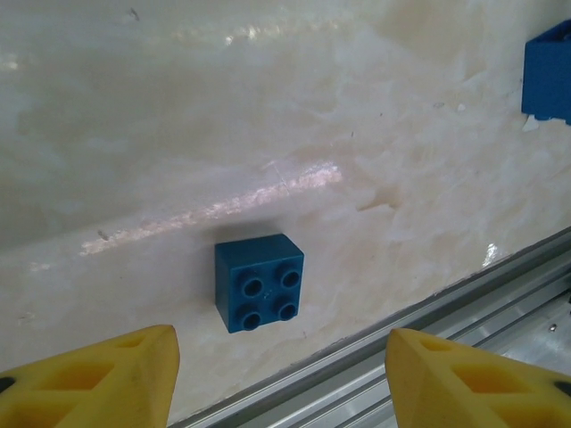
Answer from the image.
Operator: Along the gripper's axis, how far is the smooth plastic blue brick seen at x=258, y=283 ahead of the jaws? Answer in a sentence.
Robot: Along the gripper's pointing direction, the smooth plastic blue brick seen at x=258, y=283 lies ahead of the fingertips by 0.041 m.
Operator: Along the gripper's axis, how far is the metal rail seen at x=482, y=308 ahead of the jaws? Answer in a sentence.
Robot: Along the gripper's pointing direction, the metal rail seen at x=482, y=308 lies ahead of the fingertips by 0.141 m.
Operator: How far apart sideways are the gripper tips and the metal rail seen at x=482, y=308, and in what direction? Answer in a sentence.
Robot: The side offset from the fingertips to the metal rail seen at x=482, y=308 works out to 0.153 m right.
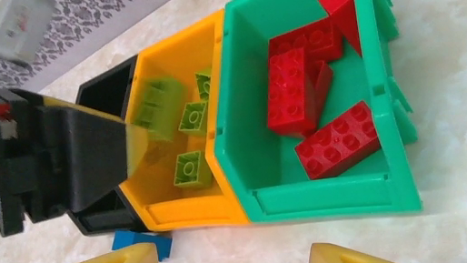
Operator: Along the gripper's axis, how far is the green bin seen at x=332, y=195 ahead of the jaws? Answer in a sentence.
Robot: Along the gripper's pointing direction, the green bin seen at x=332, y=195 lies ahead of the fingertips by 0.119 m.
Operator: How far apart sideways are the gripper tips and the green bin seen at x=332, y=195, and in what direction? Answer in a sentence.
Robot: The side offset from the fingertips to the green bin seen at x=332, y=195 works out to 0.064 m right.
